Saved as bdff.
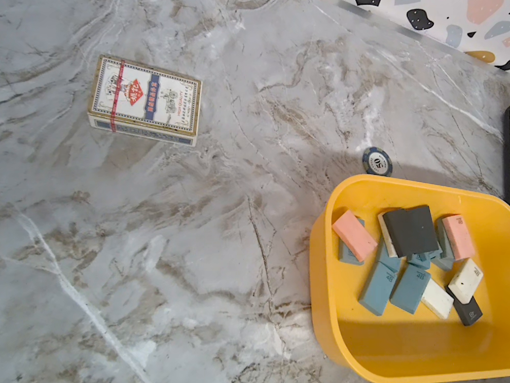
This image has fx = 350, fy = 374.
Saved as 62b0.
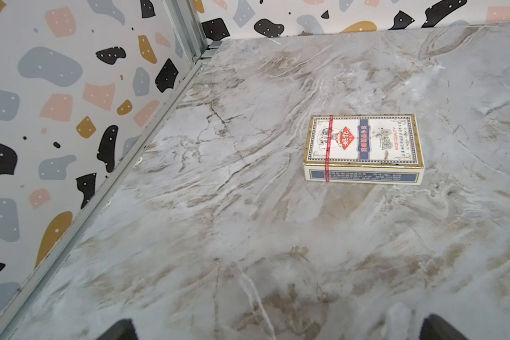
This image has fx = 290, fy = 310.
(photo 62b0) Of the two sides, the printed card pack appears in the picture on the right.
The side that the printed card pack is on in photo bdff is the left.
